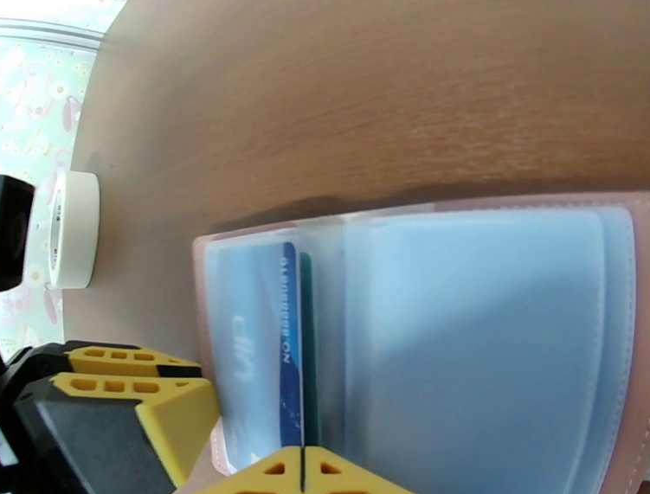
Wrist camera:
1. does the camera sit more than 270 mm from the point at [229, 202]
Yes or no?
no
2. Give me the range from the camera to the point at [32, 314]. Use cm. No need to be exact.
42 cm
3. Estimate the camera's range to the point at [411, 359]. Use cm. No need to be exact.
8 cm
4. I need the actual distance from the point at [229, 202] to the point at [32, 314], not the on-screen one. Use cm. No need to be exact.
51 cm
